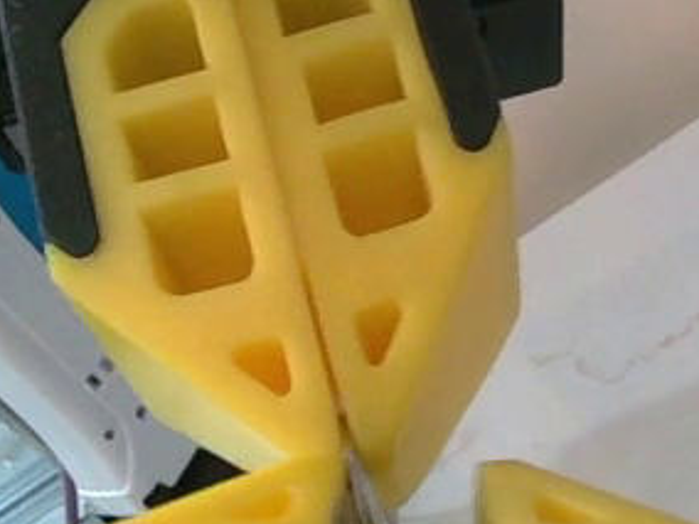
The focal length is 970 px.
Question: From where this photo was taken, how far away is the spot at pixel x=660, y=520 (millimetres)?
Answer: approximately 78 mm

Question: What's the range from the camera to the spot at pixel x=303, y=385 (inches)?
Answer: approximately 3.8 in

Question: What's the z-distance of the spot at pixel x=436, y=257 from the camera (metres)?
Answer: approximately 0.099 m

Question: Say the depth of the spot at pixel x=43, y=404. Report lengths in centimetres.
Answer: approximately 47.7 cm

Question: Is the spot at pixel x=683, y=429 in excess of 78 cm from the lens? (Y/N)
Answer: N

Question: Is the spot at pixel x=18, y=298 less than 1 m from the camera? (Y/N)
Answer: Y

